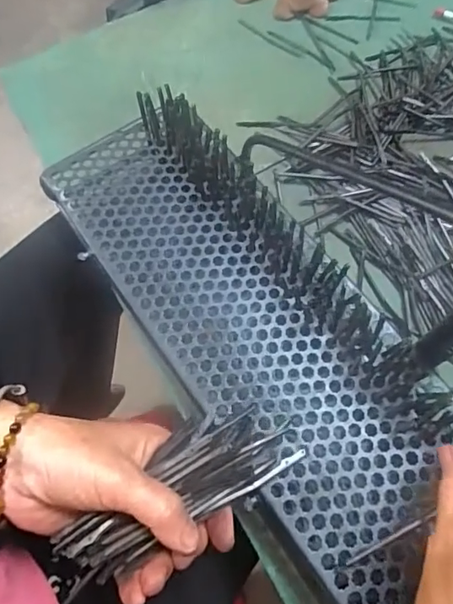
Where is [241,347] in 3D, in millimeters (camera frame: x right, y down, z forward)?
(12, 30, 352)

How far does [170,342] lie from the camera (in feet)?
1.175

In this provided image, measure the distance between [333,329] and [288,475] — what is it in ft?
0.325

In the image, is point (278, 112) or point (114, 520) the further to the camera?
point (278, 112)

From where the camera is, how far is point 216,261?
14.81 inches

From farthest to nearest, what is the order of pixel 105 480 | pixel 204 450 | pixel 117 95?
pixel 117 95 → pixel 204 450 → pixel 105 480

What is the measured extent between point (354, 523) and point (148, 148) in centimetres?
32.3

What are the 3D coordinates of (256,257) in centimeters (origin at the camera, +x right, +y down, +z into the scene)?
(2.4, -3.6, 37.4)

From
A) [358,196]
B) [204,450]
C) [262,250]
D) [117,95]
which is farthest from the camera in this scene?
[117,95]

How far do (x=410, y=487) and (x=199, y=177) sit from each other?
27.1 cm

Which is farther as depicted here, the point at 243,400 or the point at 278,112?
the point at 278,112

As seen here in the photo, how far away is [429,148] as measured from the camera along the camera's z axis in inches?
19.27

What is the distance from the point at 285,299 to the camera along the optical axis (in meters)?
0.361

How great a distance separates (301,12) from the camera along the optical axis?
560mm

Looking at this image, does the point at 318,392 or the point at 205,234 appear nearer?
the point at 318,392

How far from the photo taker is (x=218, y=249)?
0.380 m

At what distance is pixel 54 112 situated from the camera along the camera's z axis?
1.707 ft

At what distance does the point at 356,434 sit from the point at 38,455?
0.622 feet

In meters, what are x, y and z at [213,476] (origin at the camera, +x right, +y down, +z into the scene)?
(-0.006, 0.100, 0.309)

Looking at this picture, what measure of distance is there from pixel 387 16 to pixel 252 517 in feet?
1.909

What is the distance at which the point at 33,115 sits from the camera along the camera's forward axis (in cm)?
52.7

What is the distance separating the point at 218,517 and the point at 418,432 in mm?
136

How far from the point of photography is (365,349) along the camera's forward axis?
0.343m
